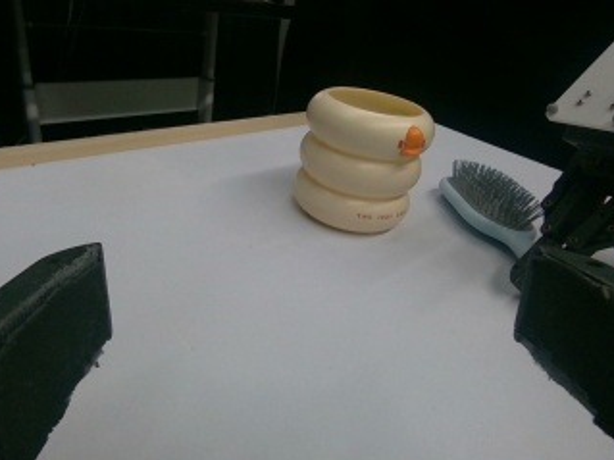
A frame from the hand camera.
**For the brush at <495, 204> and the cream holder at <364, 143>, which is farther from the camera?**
The brush is the farther one.

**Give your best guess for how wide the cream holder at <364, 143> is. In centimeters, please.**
Somewhere near 9.5cm.

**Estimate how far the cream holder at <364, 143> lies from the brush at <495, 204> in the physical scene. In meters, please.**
Straight line: 0.157m.

